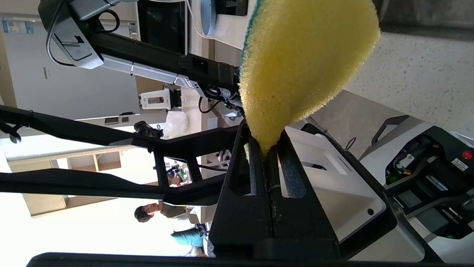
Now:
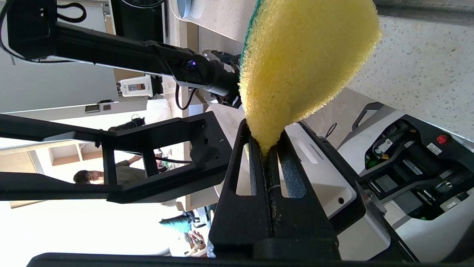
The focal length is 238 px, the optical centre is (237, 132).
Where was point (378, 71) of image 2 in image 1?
[409, 87]
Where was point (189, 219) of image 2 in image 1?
[200, 232]
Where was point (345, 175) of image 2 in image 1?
[373, 186]
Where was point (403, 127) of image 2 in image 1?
[425, 142]
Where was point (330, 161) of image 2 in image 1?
[358, 173]
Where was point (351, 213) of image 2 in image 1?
[381, 225]
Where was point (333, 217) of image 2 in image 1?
[363, 228]
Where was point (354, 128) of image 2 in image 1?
[373, 143]
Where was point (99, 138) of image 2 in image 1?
[152, 144]
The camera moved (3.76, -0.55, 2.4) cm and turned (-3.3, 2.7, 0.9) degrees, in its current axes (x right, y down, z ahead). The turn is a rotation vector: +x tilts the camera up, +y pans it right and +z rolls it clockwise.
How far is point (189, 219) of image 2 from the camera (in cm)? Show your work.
Match in image 1: (200, 232)
Lens distortion: small
Without the rotation = (200, 232) rotated by (3.3, -2.7, -0.9) degrees = (191, 218)
Shift in x = 191 − 189 = 2 px, too small to triangulate
Estimated depth ≈ 373.3 cm
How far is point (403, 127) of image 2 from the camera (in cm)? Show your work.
Match in image 1: (425, 142)
Lens distortion: small
Without the rotation = (425, 142) rotated by (3.3, -2.7, -0.9) degrees = (407, 125)
Shift in x = 407 − 403 = 4 px, too small to triangulate
Estimated depth ≈ 91.0 cm
